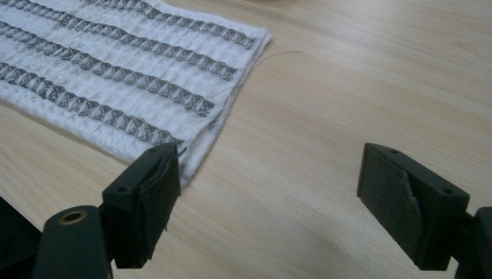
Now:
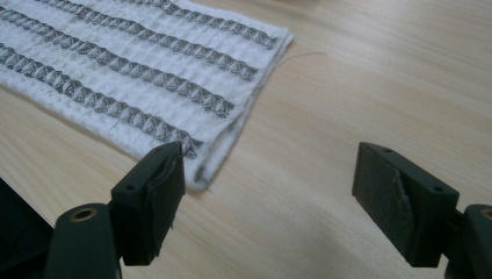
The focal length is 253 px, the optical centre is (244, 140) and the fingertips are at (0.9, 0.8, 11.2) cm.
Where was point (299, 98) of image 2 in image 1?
[277, 95]
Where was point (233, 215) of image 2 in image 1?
[215, 210]
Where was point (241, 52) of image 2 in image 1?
[221, 53]
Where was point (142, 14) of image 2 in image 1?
[124, 19]
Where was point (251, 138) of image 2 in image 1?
[231, 135]
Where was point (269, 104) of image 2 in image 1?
[248, 101]
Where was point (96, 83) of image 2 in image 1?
[80, 87]
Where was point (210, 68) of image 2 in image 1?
[191, 69]
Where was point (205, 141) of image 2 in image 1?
[186, 140]
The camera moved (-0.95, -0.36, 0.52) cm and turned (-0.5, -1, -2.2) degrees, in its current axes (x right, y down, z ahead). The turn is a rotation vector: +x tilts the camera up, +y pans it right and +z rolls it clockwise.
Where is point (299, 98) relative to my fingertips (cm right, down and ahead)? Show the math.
In image 1: (277, 95)
Lens distortion: small
With the camera's turn undone = (277, 95) rotated by (0.5, 1, 2.2) degrees = (283, 94)
Shift in x = 283 - 299 = -16 px
Pixels from centre = 283 - 244 = 39 px
Depth = (focal length * move right - pixels from centre * move ahead) / shift = (253 * (-0.95) - 39 * 0.52) / (-16) = (-240.35 - 20.28) / (-16) = -260.63 / (-16) = 16.3 cm
Right of the camera = (x - centre x) * depth / focal length = (299 - 244) * 16.3 / 253 = 3.5 cm
Down from the camera = (y - centre y) * depth / focal length = (98 - 140) * 16.3 / 253 = -2.7 cm
Offset = (right, down, depth) - fingertips = (3.5, -2.7, 16.3) - (0.9, 0.8, 11.2) = (2.6, -3.5, 5.1) cm
Would the fingertips close on that exact spot? no
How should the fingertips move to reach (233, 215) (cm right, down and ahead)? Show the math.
In image 1: (215, 210)
Lens distortion: small
With the camera's turn undone = (215, 210) rotated by (0.5, 1, 2.2) degrees = (217, 206)
Shift in x = 217 - 233 = -16 px
Pixels from centre = 217 - 244 = -27 px
Depth = (focal length * move right - pixels from centre * move ahead) / shift = (253 * (-0.95) - (-27) * 0.52) / (-16) = (-240.35 - (-14.04)) / (-16) = -226.31 / (-16) = 14.1 cm
Right of the camera = (x - centre x) * depth / focal length = (233 - 244) * 14.1 / 253 = -0.6 cm
Down from the camera = (y - centre y) * depth / focal length = (215 - 140) * 14.1 / 253 = 4.2 cm
Offset = (right, down, depth) - fingertips = (-0.6, 4.2, 14.1) - (0.9, 0.8, 11.2) = (-1.5, 3.4, 2.9) cm
Would the fingertips close on that exact spot? no
